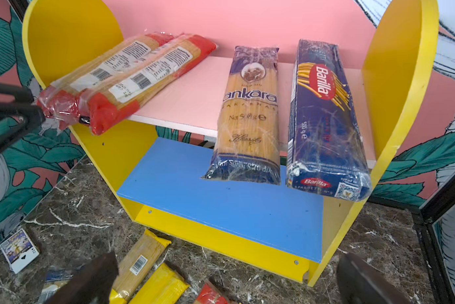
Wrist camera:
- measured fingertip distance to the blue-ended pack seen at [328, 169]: 14.0 centimetres
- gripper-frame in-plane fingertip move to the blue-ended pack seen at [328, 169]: right 9.1 centimetres, down 2.6 centimetres
